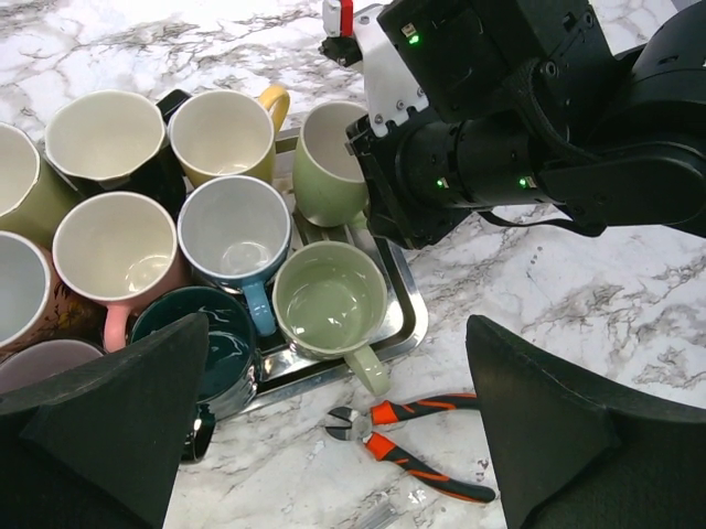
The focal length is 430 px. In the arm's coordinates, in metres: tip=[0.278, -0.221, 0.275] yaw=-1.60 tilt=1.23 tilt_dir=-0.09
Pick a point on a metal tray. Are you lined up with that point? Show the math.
Metal tray: at (290, 375)
Going straight down, the gripper lands at: (304, 387)
Gap right in the picture: about -0.012 m
Gap up in the picture: about 0.011 m
Picture right, in the arm's axes = (cos(yaw), sin(yaw)) = (cos(-1.60), sin(-1.60)) = (-0.029, -1.000)
Picture up, in the arm's axes = (-sin(yaw), cos(yaw)) = (1.000, -0.029)
Move = gap right * picture right + gap up * picture up = -0.012 * (-0.029, -1.000) + 0.011 * (1.000, -0.029) = (0.011, 0.012) m
New position = tip + move = (0.278, -0.221) + (0.011, 0.012) = (0.289, -0.209) m
Distance to move = sqrt(0.011^2 + 0.012^2) = 0.016 m
Lined up (within 0.02 m)? 0.016 < 0.02, so yes
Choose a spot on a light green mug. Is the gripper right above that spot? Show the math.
Light green mug: at (327, 175)
Going straight down, the gripper lands at: (304, 387)
Gap right in the picture: about 0.007 m
Gap up in the picture: about 0.150 m
Picture right, in the arm's axes = (cos(yaw), sin(yaw)) = (cos(-1.60), sin(-1.60)) = (-0.029, -1.000)
Picture up, in the arm's axes = (-sin(yaw), cos(yaw)) = (1.000, -0.029)
Move = gap right * picture right + gap up * picture up = 0.007 * (-0.029, -1.000) + 0.150 * (1.000, -0.029) = (0.150, -0.011) m
New position = tip + move = (0.278, -0.221) + (0.150, -0.011) = (0.428, -0.232) m
Distance to move = sqrt(0.150^2 + (-0.011)^2) = 0.150 m
Lined up (within 0.02 m)? 0.150 >= 0.02, so no
